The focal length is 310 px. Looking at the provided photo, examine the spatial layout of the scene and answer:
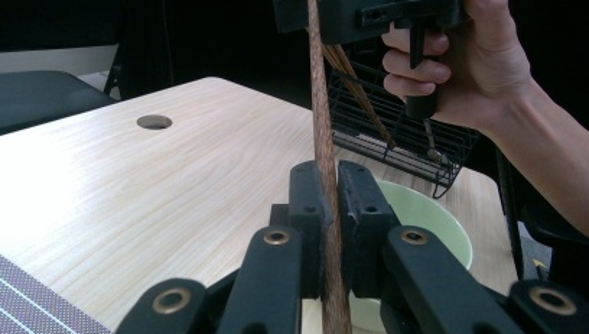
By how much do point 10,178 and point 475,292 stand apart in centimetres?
41.7

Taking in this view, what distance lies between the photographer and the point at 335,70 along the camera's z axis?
1.368 ft

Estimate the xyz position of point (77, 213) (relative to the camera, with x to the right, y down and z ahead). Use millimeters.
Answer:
(-207, 44, 299)

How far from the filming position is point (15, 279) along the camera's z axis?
0.771ft

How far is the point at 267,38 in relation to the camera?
1186mm

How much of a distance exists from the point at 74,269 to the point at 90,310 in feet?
0.142

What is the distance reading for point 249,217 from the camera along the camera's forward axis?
13.43 inches

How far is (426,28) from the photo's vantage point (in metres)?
0.218

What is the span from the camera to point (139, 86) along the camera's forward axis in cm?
150.6

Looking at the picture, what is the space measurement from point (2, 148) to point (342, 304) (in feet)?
1.465

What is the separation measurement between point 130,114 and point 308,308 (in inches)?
15.49

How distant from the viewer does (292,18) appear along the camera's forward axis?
229 mm

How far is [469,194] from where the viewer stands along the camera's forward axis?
1.578 ft

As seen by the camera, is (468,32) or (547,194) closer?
(468,32)

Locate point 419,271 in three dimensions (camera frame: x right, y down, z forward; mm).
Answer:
(24, 20, 60)

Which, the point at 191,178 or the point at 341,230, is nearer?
the point at 341,230

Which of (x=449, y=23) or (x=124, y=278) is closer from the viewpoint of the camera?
(x=449, y=23)
